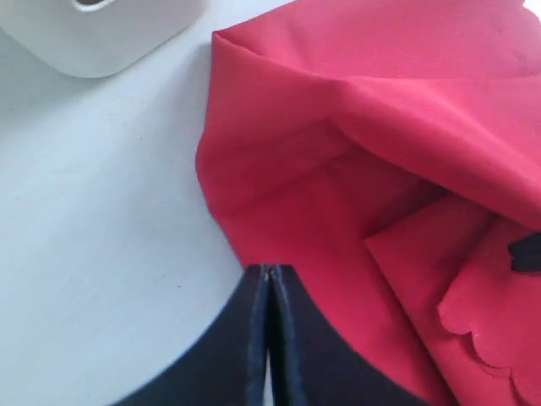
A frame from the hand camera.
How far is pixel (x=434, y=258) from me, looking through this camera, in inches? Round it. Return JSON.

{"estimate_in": 12}

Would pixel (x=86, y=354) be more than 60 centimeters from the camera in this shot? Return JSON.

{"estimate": false}

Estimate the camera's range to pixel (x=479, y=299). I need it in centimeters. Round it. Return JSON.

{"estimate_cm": 30}

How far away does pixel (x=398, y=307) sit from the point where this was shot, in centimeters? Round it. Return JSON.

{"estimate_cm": 31}

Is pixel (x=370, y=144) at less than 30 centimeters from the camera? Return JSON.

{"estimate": true}

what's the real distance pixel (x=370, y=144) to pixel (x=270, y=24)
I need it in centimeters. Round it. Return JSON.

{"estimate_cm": 15}

